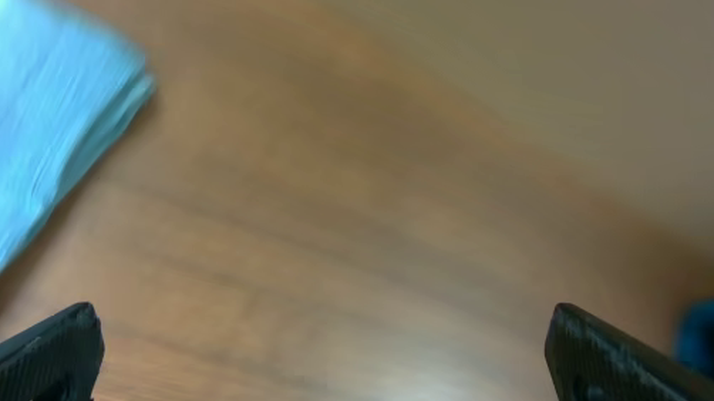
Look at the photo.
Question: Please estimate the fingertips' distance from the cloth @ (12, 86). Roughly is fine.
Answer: 29 centimeters from the fingertips.

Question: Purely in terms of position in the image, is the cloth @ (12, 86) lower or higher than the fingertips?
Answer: The cloth @ (12, 86) is higher in the image.

